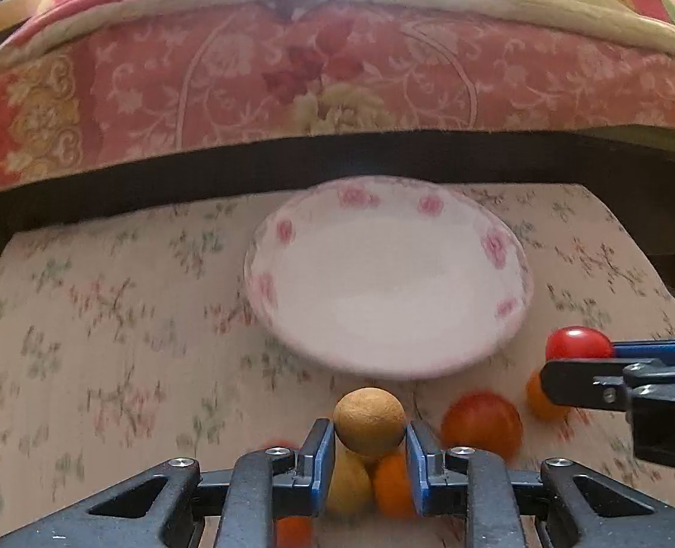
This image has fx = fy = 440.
point (618, 529) camera range: 2.2in.
depth gap point (569, 79) vs point (287, 331): 3.9in.
nearest to cam (point (38, 374)|point (291, 37)): Point (38, 374).
point (97, 22) camera depth: 11.2in.
